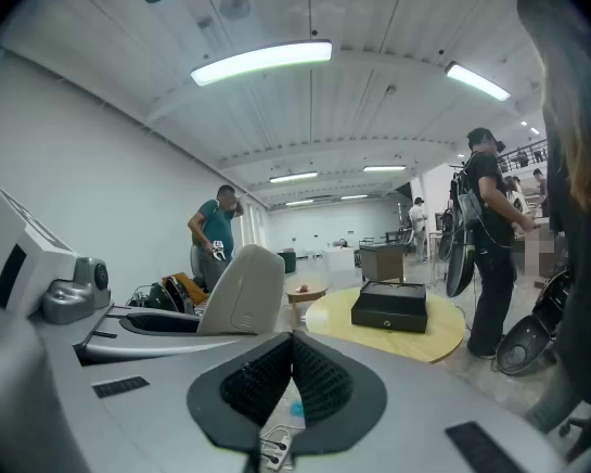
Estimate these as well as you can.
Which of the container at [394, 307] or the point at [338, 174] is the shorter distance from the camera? the container at [394, 307]
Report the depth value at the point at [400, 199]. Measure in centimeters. about 507.9 centimeters
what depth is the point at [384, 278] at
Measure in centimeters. about 242.1 centimeters
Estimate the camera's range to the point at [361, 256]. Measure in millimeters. about 3144 millimeters
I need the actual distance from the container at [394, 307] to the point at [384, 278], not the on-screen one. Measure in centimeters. about 220.6 centimeters
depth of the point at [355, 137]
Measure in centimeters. about 301.4 centimeters
